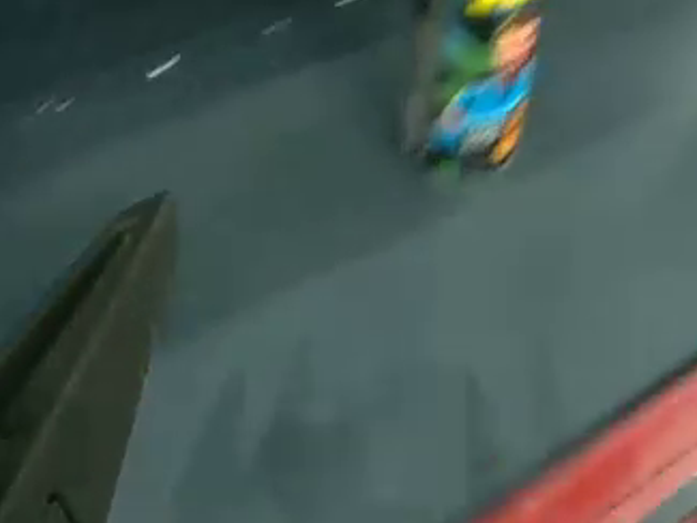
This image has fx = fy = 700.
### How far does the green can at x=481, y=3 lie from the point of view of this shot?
Around 31.3cm.

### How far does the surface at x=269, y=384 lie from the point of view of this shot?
Around 33.5cm.

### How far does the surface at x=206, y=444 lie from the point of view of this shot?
Around 31.9cm.

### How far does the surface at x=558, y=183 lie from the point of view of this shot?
Around 40.1cm.

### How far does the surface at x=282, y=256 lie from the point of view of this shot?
Around 38.1cm.

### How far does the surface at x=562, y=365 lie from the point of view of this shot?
Around 33.0cm.

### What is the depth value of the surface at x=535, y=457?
Close to 30.3cm.

